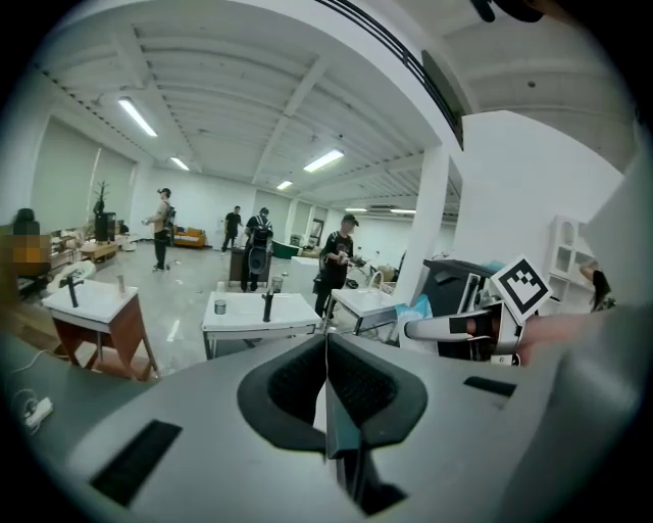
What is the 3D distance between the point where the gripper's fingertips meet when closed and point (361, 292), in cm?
165.5

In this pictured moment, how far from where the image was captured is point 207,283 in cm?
258.6

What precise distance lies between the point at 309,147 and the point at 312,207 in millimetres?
2962

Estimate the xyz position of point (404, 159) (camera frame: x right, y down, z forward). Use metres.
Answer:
(1.421, -1.792, 2.318)

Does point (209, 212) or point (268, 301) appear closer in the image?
point (268, 301)

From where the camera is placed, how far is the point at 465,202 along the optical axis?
1870 millimetres

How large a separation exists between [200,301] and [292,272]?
234.9 cm

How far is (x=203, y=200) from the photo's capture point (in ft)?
14.28

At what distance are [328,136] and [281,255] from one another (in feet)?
15.73

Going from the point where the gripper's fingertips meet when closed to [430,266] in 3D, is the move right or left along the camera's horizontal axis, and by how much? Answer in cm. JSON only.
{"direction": "right", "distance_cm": 82.1}

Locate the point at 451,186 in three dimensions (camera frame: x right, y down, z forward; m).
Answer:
(2.352, -1.367, 2.254)

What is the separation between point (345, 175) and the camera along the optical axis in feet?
12.22

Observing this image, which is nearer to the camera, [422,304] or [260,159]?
[422,304]

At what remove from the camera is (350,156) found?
277.7 centimetres

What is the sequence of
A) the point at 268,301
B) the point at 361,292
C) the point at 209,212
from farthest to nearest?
the point at 209,212 → the point at 361,292 → the point at 268,301

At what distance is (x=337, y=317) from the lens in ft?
8.37

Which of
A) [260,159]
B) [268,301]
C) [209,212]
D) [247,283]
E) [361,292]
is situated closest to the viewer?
[268,301]

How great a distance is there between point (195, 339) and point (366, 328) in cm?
184.1

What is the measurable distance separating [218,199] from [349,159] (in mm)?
4578

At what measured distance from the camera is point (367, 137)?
201.8 cm

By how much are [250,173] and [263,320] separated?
208.29 inches

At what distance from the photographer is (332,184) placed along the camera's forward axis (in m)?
4.20

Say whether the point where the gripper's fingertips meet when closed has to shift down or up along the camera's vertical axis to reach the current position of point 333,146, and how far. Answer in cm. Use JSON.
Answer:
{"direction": "up", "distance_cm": 216.6}

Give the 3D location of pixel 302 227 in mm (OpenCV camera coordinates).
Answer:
(-873, -1236, 5796)

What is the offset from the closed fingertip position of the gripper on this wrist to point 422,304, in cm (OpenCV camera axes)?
(12.9, 1.1, 8.2)

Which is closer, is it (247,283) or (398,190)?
(247,283)

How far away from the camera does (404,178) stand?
3044mm
